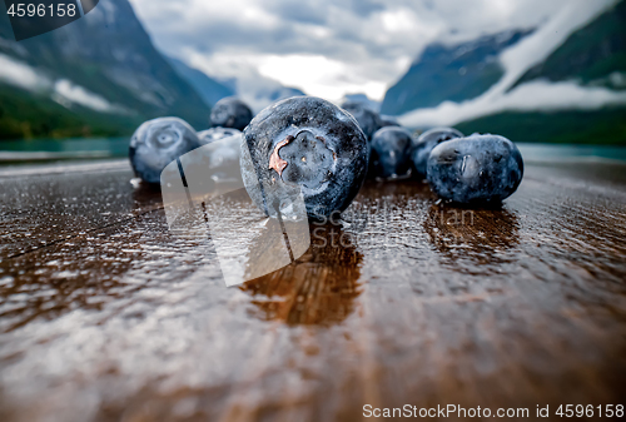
### How wide is the blueberry at (x=304, y=155), for grasping purposes (cm)?
That'd be about 1.6 centimetres.

### From the camera, how far is the blueberry at (x=304, y=155) (cm)?
5.2 centimetres or so.

